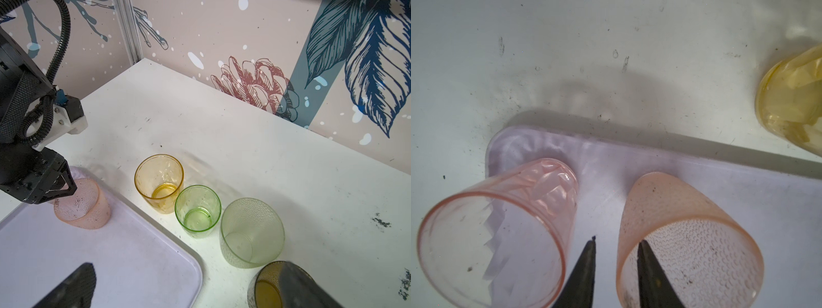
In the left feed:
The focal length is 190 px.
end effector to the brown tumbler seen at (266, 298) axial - 10.8 centimeters
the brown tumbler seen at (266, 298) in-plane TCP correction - 12.4 centimeters to the right, then 21.6 centimeters down
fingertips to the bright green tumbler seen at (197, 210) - 28.0 centimeters
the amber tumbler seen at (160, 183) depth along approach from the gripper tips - 27.9 centimeters
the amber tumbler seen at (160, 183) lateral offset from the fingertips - 5.5 centimeters to the left
